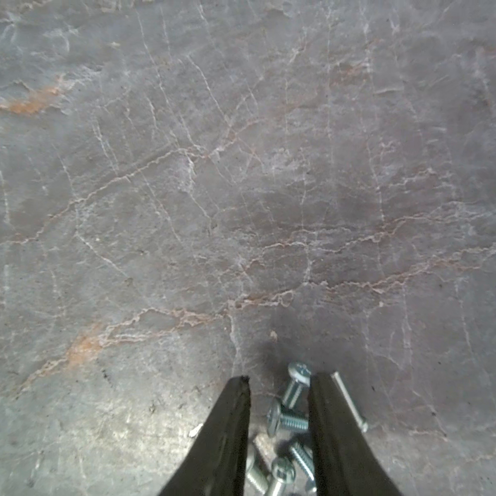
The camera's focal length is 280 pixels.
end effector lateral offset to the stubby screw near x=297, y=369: 0.7 cm to the right
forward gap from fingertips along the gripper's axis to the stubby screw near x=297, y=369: 1.6 cm
